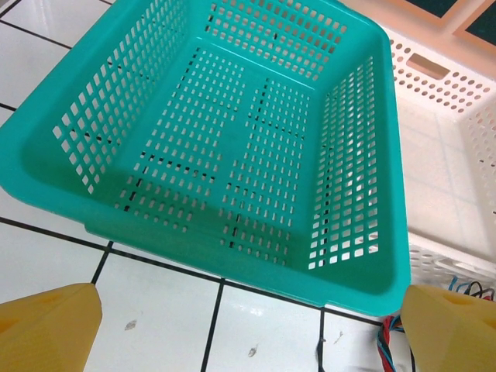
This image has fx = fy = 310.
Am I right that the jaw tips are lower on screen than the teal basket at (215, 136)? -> yes
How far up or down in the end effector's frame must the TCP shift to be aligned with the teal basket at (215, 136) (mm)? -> 27 down
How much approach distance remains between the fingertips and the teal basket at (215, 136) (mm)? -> 259
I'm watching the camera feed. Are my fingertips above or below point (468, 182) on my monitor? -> below
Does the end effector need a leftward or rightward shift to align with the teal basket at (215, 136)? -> left
